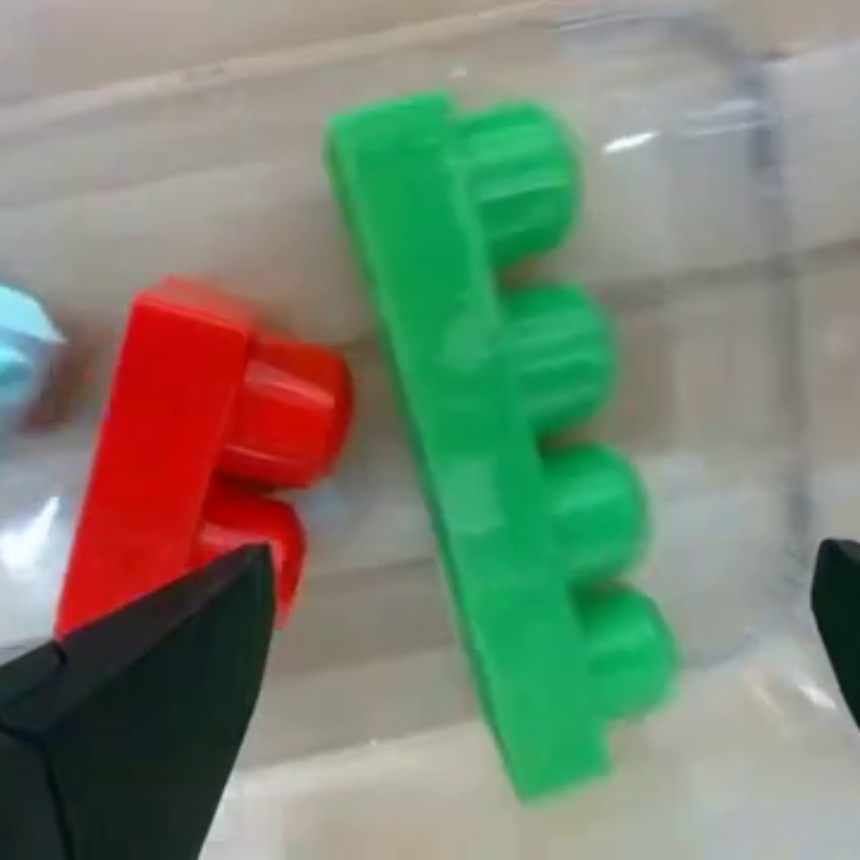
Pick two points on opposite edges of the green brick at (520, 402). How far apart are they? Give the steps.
Real size ≈ 11.7 cm
Opposite edges: (433, 93), (610, 720)
Apparent size = sqrt((610 - 433)^2 + (720 - 93)^2) = 652 px
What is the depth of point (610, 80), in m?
0.150
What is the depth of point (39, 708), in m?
0.062
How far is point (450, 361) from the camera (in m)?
0.128
